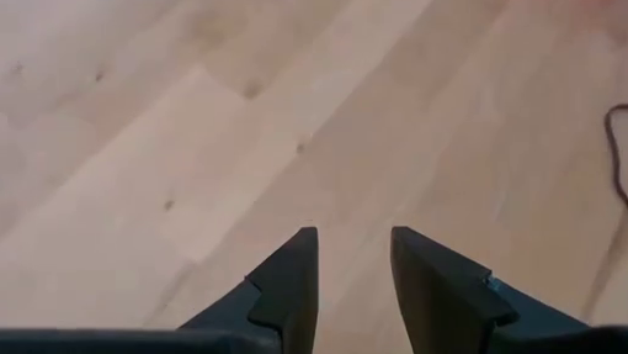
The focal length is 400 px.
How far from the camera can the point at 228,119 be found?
0.25 metres

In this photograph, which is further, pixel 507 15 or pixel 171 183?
pixel 507 15

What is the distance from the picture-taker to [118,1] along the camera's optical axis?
28.2 centimetres

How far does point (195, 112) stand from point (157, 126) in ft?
0.08

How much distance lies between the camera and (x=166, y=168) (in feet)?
0.78

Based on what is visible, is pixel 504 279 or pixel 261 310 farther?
pixel 504 279

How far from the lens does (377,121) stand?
0.26 meters

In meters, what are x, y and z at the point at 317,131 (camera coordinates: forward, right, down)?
(0.256, 0.002, -0.029)

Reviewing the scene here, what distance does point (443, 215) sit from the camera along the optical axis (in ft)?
0.79

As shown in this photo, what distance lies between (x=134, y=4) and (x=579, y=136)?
324 mm

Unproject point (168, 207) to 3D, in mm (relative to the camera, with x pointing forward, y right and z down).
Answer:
(228, -83, 18)

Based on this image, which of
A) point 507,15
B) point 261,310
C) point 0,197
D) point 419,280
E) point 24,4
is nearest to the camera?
point 261,310

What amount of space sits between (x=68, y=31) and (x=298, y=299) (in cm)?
28.4

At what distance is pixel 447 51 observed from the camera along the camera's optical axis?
291 mm

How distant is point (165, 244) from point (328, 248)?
0.09m

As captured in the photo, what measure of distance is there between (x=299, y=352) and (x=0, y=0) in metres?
0.33

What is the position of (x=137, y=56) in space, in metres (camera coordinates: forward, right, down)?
(0.266, -0.118, -0.081)

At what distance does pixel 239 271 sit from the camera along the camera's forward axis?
21.7 centimetres

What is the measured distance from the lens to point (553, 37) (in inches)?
12.04

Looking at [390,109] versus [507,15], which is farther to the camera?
[507,15]

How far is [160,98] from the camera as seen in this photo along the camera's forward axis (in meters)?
0.26

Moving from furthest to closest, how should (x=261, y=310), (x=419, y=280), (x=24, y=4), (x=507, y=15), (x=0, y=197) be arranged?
(x=507, y=15) → (x=24, y=4) → (x=0, y=197) → (x=419, y=280) → (x=261, y=310)

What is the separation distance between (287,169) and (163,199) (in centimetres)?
7.4
